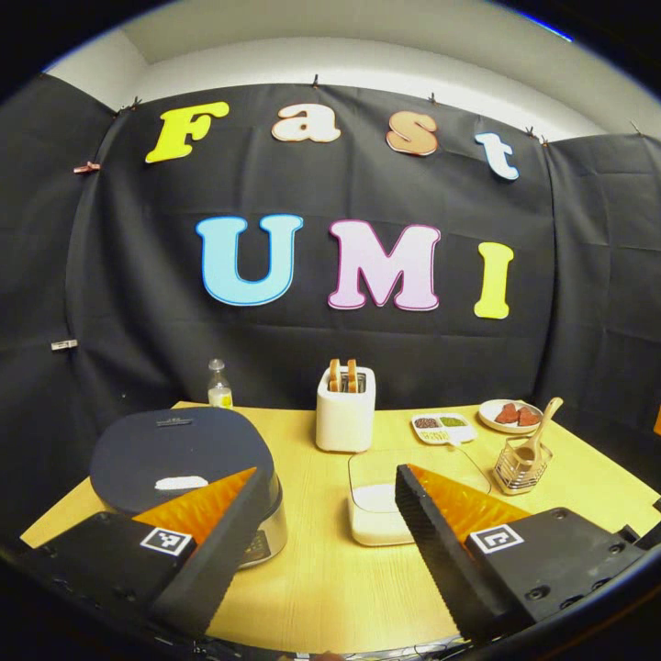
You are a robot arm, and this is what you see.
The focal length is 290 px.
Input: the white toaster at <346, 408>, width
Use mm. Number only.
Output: 116
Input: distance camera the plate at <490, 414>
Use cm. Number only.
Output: 71.5
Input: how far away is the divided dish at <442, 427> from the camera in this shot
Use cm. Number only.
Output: 67.2
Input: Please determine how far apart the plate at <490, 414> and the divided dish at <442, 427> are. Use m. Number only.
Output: 0.174
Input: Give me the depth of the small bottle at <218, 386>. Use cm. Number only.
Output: 69.9
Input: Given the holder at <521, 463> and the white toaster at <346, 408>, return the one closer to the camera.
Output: holder
